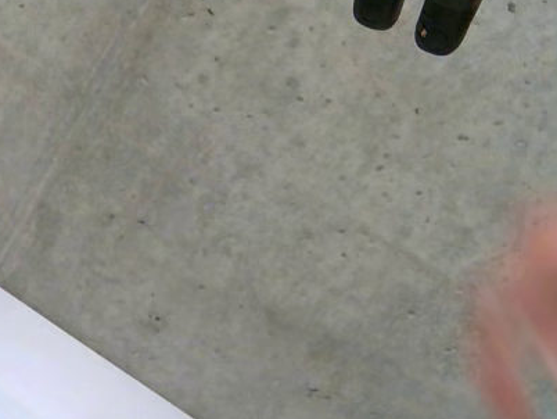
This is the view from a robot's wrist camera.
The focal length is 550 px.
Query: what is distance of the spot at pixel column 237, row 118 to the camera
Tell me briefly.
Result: The spot at pixel column 237, row 118 sits about 637 millimetres away.
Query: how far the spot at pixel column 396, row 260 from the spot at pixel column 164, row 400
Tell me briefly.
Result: Best guess: 321 millimetres.
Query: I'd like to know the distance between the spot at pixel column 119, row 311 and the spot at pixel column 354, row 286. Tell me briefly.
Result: Approximately 281 millimetres.
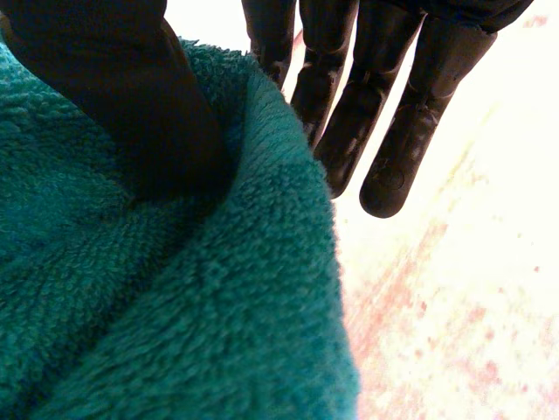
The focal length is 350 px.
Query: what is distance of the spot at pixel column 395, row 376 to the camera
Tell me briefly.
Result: The spot at pixel column 395, row 376 sits about 608 millimetres away.
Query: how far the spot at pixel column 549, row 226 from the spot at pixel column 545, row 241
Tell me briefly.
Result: Best guess: 29 millimetres.
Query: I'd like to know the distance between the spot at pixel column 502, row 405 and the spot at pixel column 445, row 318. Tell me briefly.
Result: Approximately 144 millimetres.
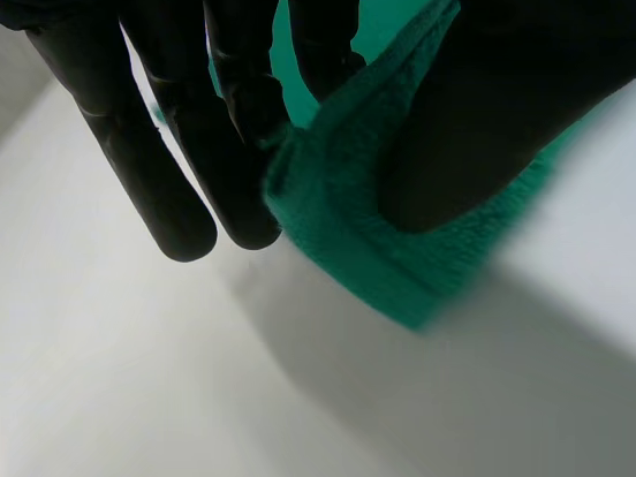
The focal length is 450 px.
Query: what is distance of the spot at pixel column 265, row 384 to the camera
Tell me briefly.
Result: The spot at pixel column 265, row 384 sits about 230 millimetres away.
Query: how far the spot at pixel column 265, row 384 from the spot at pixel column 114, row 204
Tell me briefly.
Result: Best guess: 243 millimetres.
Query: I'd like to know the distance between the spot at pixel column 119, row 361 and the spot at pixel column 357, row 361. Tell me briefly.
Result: Approximately 179 millimetres.
